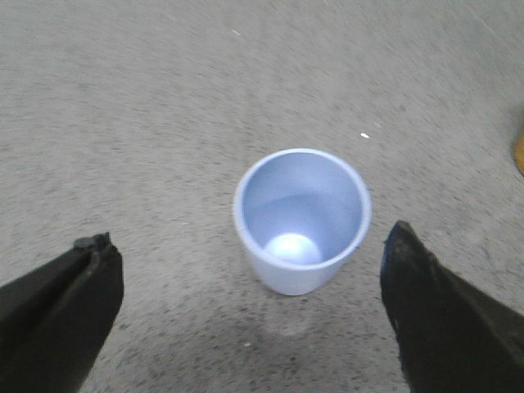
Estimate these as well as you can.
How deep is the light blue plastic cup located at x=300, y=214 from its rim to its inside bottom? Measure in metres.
0.099
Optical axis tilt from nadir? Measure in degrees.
28
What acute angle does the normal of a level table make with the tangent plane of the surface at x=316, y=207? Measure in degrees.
7
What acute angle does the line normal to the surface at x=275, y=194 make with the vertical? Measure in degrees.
83
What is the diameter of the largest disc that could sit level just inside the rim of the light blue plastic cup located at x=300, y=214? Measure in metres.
0.072
